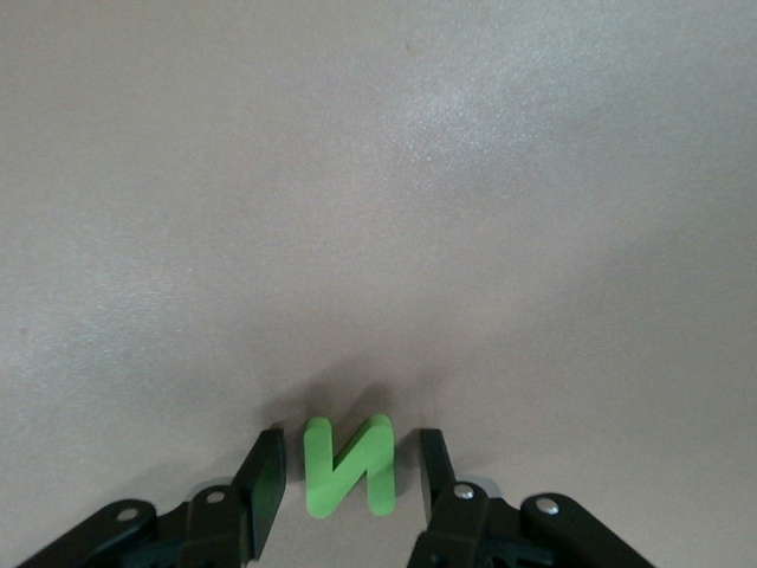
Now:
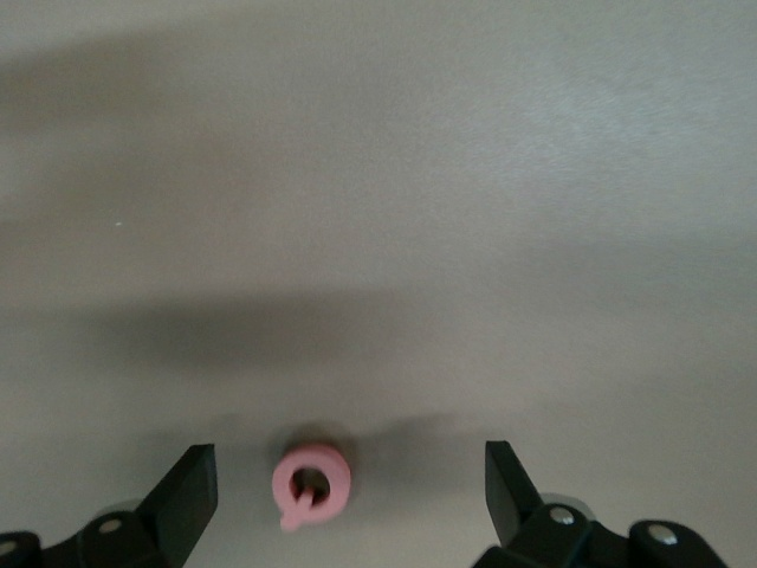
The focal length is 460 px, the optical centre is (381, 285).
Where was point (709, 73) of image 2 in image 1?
[726, 105]
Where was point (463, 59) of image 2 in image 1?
[462, 192]
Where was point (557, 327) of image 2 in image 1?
[670, 426]
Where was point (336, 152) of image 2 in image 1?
[363, 344]
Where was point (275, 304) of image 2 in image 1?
[361, 529]
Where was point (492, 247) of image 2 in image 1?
[571, 374]
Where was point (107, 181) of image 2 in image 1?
[119, 477]
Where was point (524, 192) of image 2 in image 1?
[582, 303]
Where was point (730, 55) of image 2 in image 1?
[740, 78]
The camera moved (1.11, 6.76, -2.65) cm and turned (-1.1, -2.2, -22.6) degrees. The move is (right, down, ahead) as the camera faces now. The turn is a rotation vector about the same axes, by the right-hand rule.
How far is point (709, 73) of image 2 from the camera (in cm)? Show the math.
Match in image 1: (726, 105)
Lens distortion: small
With the camera's turn undone = (726, 105) rotated by (1.1, 2.2, 22.6) degrees = (803, 245)
Disparity in y = 245 - 73 = 172 px
Pixels from centre = 245 - 285 = -40 px
Depth = (focal length * move down - pixels from centre * move ahead) / disparity = (460 * 6.76 - (-40) * (-2.65)) / 172 = (3109.6 - 106) / 172 = 3003.6 / 172 = 17.5 cm
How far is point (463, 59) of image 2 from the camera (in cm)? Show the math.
Match in image 1: (462, 192)
Lens distortion: small
With the camera's turn undone = (462, 192) rotated by (1.1, 2.2, 22.6) degrees = (512, 224)
Disparity in y = 224 - 59 = 165 px
Pixels from centre = 224 - 285 = -61 px
Depth = (focal length * move down - pixels from centre * move ahead) / disparity = (460 * 6.76 - (-61) * (-2.65)) / 165 = (3109.6 - 161.65) / 165 = 2947.95 / 165 = 17.9 cm
